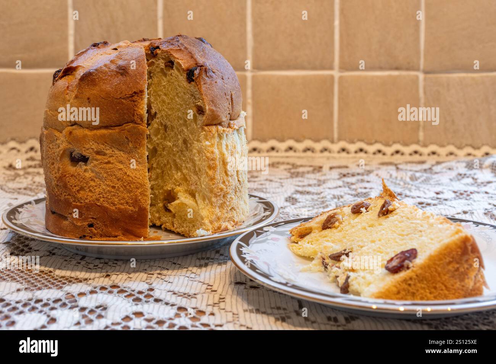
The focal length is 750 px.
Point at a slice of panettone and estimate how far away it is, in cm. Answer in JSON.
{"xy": [391, 250], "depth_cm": 48.6}
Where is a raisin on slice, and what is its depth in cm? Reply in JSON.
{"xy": [401, 260], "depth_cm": 46.5}
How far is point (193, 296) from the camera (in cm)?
50.4
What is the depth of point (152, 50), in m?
0.635
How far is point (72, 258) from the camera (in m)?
0.581
